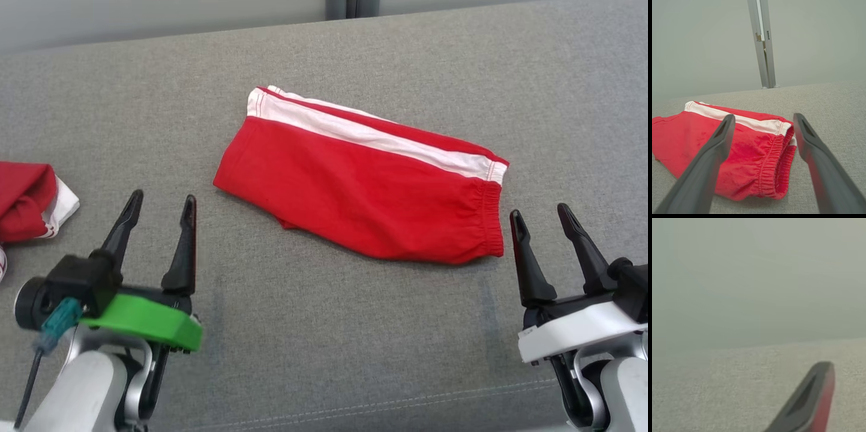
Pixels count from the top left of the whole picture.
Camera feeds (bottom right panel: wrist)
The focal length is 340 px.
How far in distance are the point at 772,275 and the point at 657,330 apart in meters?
0.249

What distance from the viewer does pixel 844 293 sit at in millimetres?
697

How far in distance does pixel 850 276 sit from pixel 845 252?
50 millimetres

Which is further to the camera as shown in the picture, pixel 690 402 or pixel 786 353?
pixel 786 353

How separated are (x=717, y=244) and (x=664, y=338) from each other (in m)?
0.224

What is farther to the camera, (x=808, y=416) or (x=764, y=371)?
(x=764, y=371)

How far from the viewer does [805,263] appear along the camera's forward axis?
676mm

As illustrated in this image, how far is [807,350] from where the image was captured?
0.418 meters

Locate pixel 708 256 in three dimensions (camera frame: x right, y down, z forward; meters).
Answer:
(-0.084, -0.122, 0.686)

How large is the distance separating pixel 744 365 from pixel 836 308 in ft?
1.185

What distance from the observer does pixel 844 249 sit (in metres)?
0.656

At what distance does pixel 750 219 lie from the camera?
651mm

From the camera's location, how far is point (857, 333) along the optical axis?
0.734 m

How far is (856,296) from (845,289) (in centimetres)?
3.0

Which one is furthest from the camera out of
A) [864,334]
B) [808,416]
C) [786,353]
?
[864,334]

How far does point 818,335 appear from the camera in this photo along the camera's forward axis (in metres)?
0.741

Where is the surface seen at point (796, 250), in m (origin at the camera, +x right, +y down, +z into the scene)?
(0.071, -0.142, 0.666)

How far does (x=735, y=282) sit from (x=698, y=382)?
34.7 centimetres

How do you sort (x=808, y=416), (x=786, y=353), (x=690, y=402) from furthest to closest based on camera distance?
1. (x=786, y=353)
2. (x=690, y=402)
3. (x=808, y=416)

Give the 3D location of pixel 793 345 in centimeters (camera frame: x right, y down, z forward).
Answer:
(4.2, 2.5, 43.8)

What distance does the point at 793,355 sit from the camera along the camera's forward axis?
412 millimetres

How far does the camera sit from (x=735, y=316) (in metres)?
0.737

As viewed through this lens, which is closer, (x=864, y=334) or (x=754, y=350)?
(x=754, y=350)
